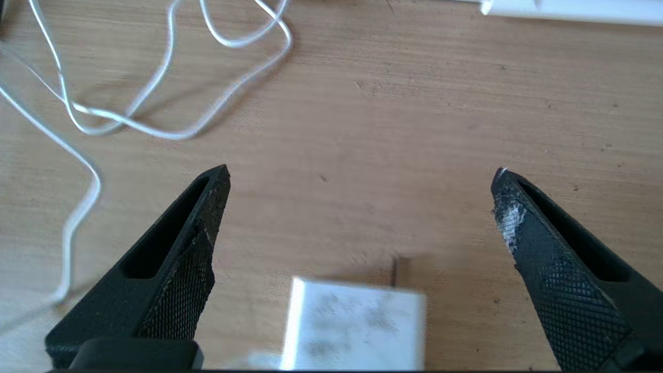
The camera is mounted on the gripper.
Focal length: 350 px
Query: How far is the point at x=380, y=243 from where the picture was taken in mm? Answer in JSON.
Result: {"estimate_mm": 184}
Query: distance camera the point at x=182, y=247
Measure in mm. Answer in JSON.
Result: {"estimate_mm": 76}
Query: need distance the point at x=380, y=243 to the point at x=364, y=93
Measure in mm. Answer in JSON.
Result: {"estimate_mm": 92}
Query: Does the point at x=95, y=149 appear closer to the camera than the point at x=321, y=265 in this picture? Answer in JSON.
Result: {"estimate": false}
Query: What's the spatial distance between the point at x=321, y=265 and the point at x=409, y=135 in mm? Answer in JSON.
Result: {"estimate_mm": 91}
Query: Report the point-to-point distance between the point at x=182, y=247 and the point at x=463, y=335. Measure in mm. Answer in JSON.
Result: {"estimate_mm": 149}
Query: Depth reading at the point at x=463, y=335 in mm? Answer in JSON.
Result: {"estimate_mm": 170}
